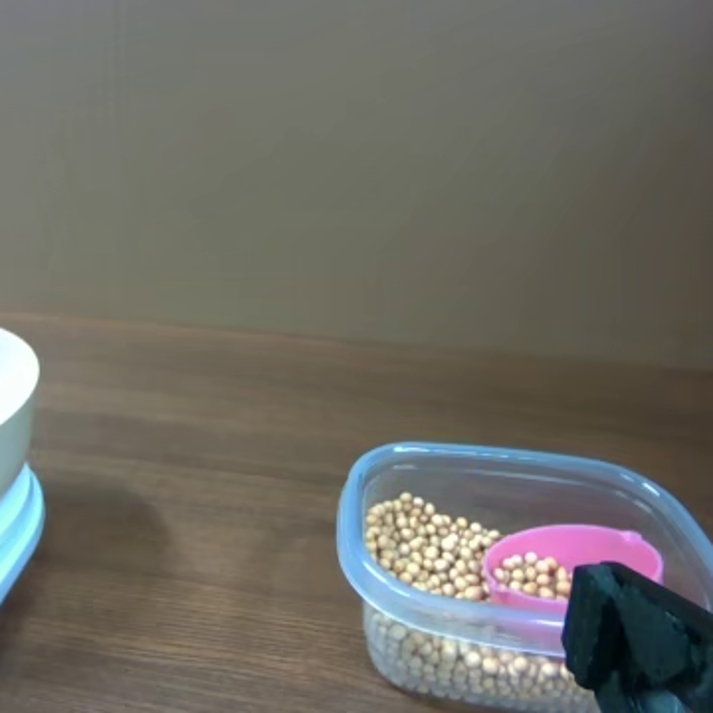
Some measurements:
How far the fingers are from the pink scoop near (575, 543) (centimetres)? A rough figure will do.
27 centimetres

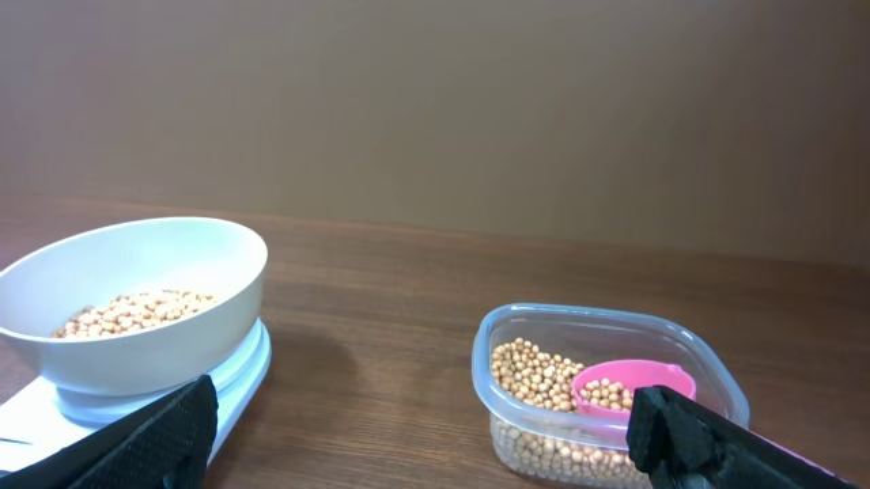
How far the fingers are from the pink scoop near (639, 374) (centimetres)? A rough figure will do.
27 centimetres

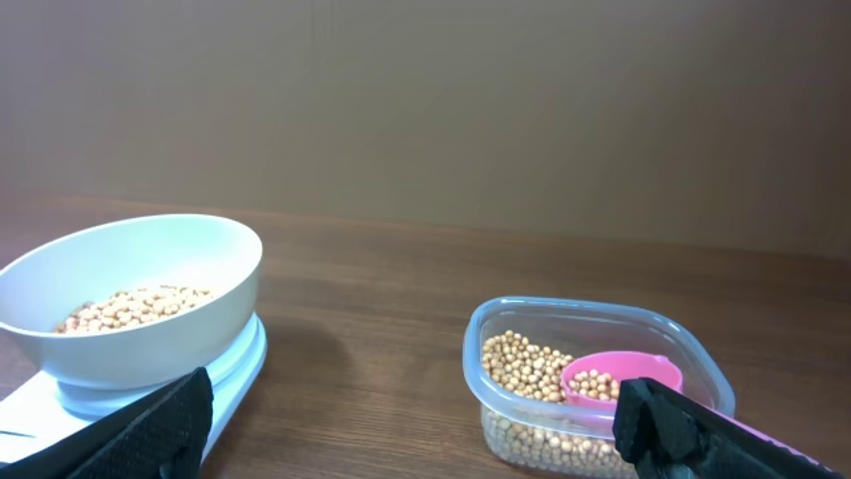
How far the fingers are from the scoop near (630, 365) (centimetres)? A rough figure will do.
27 centimetres

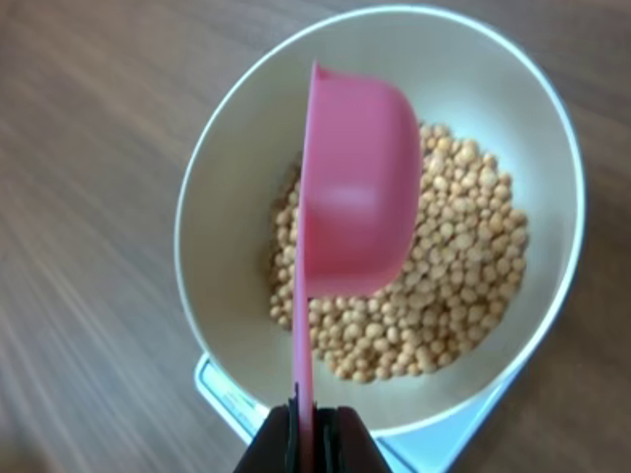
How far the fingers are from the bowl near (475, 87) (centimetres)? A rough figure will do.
16 centimetres

